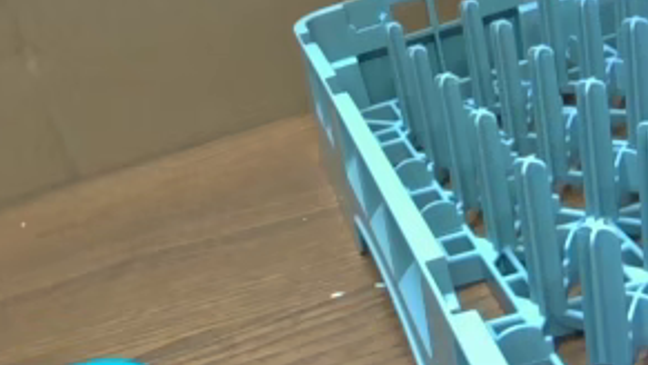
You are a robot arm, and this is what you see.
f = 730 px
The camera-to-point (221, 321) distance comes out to 0.418 m.
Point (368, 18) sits 0.538 m from the camera.
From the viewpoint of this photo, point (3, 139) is 0.601 m away.
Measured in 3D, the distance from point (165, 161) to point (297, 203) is 0.167 m.
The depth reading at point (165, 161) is 0.625 m.
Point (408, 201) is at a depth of 0.286 m.
